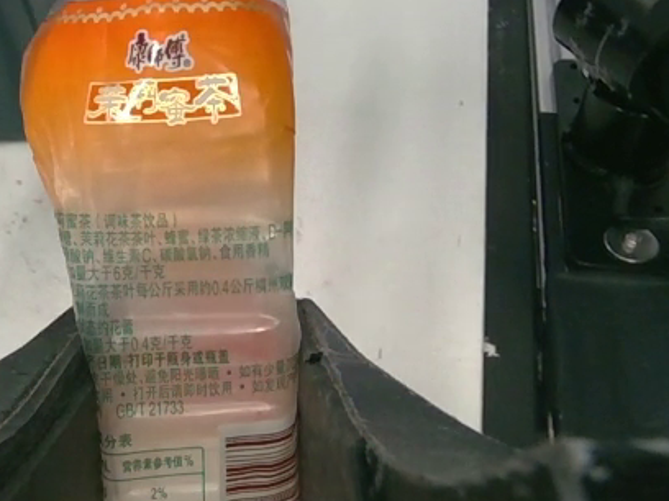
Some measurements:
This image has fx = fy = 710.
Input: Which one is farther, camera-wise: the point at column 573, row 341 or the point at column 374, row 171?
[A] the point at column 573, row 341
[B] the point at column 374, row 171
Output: [B] the point at column 374, row 171
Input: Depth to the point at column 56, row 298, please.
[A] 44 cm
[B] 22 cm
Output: [A] 44 cm
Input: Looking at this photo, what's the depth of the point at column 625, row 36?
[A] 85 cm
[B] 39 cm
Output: [B] 39 cm
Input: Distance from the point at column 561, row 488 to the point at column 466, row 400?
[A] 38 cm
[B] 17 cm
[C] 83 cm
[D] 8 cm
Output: [A] 38 cm
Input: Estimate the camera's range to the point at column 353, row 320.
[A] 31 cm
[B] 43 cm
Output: [B] 43 cm
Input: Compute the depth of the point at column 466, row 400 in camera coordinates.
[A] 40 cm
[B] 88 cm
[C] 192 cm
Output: [A] 40 cm
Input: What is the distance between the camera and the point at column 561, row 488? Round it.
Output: 4 cm
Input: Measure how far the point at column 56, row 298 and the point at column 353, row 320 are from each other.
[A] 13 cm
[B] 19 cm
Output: [B] 19 cm
